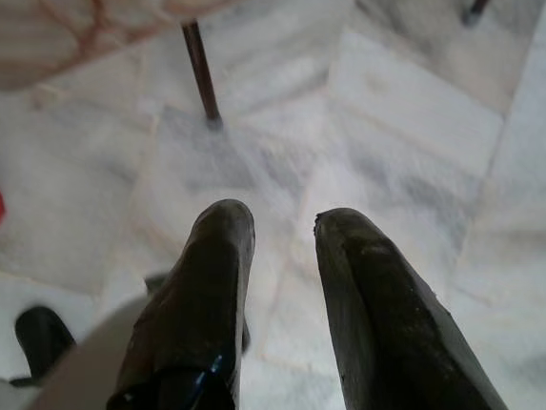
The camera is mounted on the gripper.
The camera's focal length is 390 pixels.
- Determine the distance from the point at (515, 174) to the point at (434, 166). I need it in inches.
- ~6 inches
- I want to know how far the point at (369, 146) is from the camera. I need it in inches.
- ~26 inches
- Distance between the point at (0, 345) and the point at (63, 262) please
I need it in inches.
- ~7 inches
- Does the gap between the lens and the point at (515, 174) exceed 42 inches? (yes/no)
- no
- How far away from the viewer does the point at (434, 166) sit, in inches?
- ~26 inches
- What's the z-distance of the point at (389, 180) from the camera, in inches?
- ~26 inches
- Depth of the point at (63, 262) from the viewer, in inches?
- ~25 inches
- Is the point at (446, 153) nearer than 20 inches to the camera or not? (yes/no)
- no
